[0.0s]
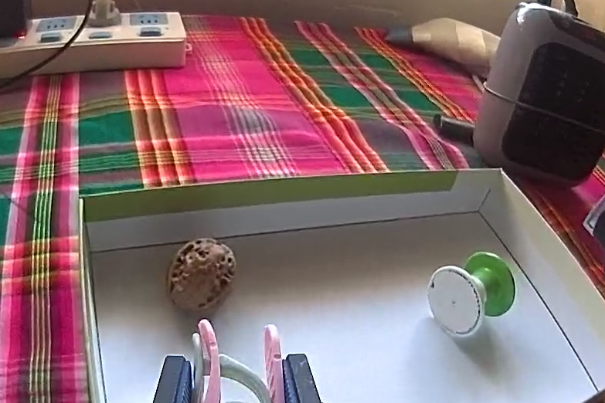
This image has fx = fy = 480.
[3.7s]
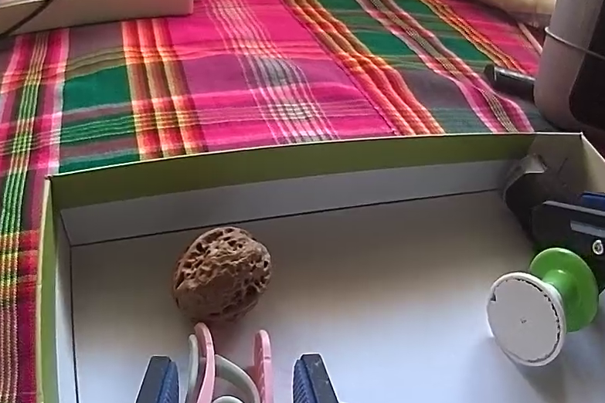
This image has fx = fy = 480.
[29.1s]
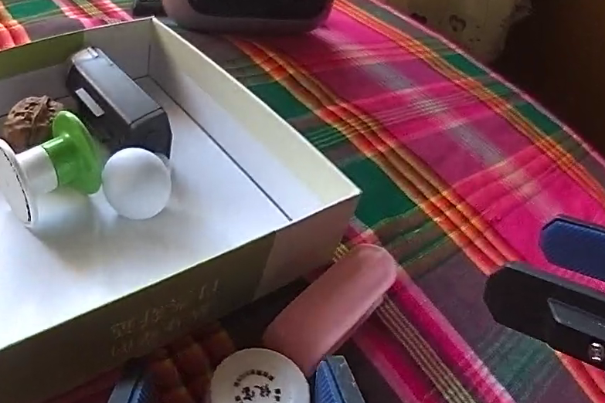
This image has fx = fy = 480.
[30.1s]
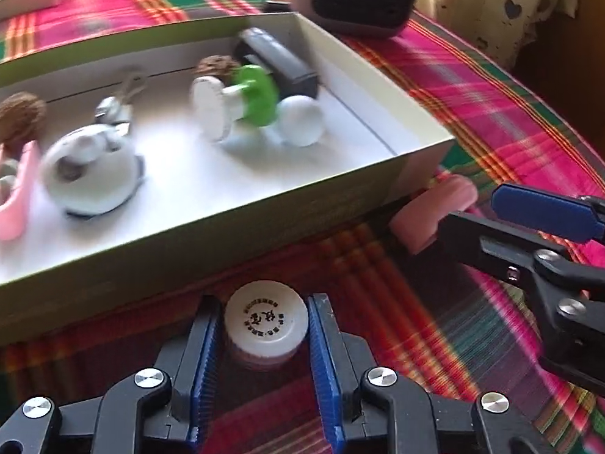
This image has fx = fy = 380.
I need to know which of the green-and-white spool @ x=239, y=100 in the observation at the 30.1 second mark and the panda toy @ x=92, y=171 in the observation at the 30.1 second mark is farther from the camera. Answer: The green-and-white spool.
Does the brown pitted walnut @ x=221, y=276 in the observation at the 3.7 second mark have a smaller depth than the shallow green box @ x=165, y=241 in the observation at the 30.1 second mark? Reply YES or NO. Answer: NO.
